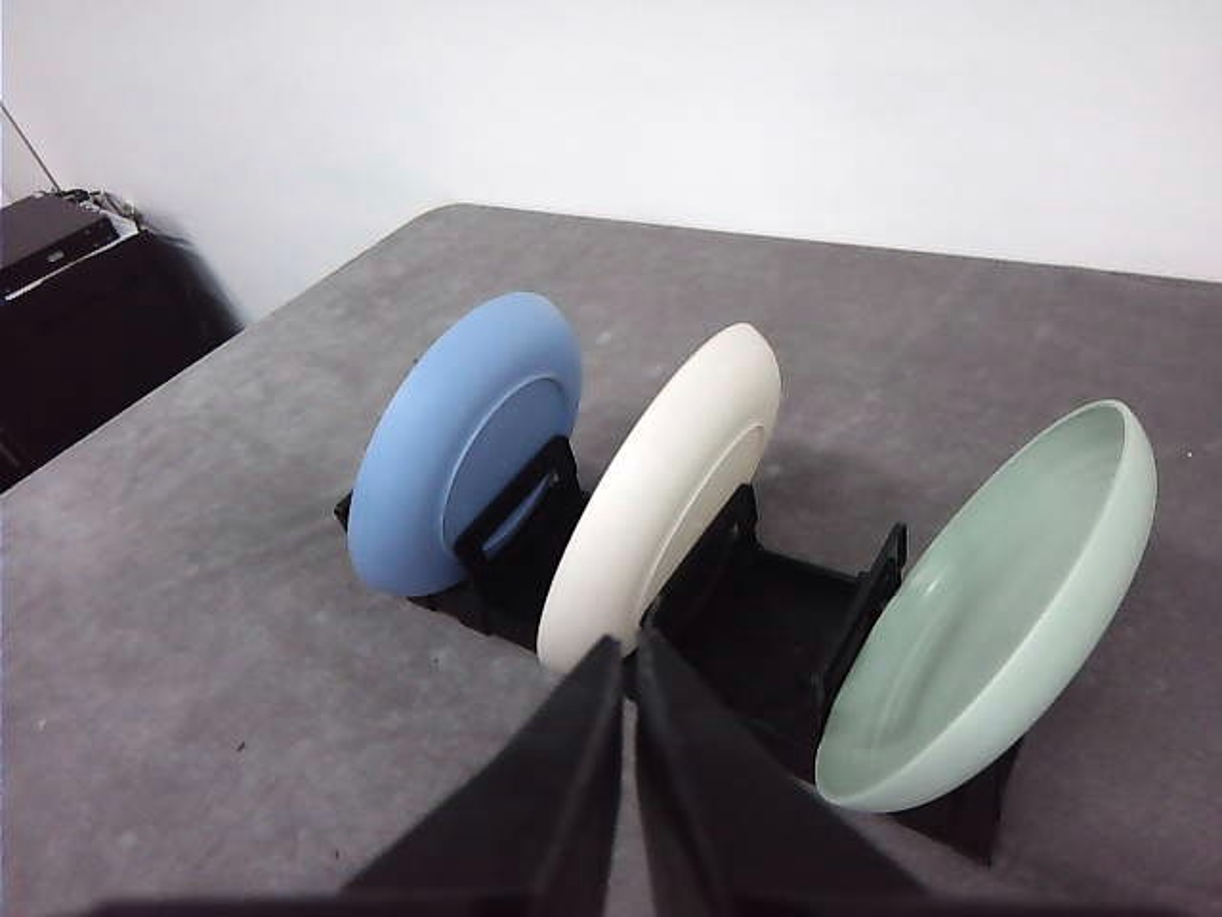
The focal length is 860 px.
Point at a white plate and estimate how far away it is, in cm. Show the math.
Position in the image: (667, 493)
Edges: (542, 663), (769, 346)
Size in pixels = √((769 - 542)² + (663 - 346)²) = 390 px
Actual size ≈ 17.8 cm
Distance from the camera = focal length × actual size / size in pixels = 860 × 17.8 / 390 = 39.3 cm
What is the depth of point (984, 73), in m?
0.64
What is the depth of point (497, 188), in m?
1.07
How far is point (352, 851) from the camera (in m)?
0.45
